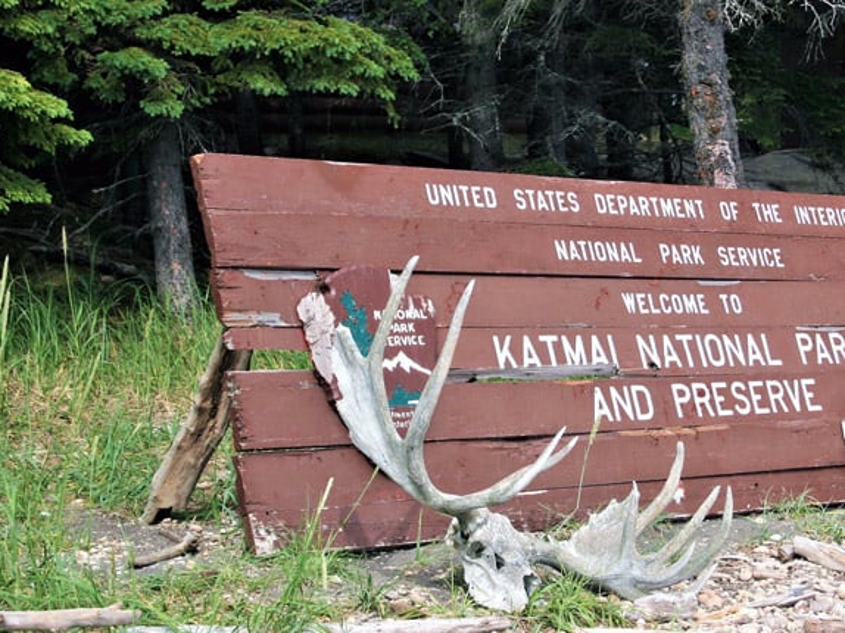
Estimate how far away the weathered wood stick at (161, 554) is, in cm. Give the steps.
Opposite edges: (131, 568), (199, 539)
Physical size ≈ 29.5 cm
Size in pixels = √((199 - 131)² + (568 - 539)²) = 74 px
Focal length ≈ 1230 px
Distance from the camera = focal length × physical size / size in pixels = 1230 × 29.5 / 74 = 490.3 cm
